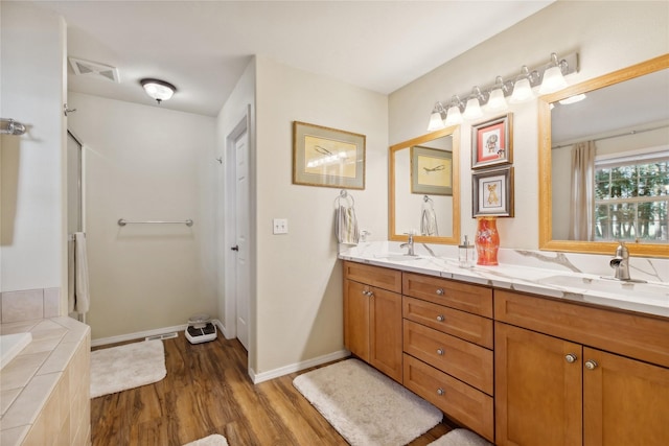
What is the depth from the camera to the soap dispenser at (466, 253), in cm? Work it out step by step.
Edge pixels: (466, 235), (466, 267)
Real size across the line of sight ≈ 22.2 cm
Apparent size = 267 - 235 = 32 px
Focal length ≈ 300 px
Depth = focal length · real size / apparent size = 300 · 22.2 / 32 = 208.1 cm
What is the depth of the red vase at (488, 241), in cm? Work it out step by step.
Edge pixels: (486, 217), (486, 265)
Real size across the line of sight ≈ 30.9 cm
Apparent size = 265 - 217 = 48 px
Depth = focal length · real size / apparent size = 300 · 30.9 / 48 = 193.1 cm
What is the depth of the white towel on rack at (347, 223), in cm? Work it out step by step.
Edge pixels: (344, 206), (347, 245)
Real size across the line of sight ≈ 32.1 cm
Apparent size = √((347 - 344)² + (245 - 206)²) = 39 px
Depth = focal length · real size / apparent size = 300 · 32.1 / 39 = 246.9 cm
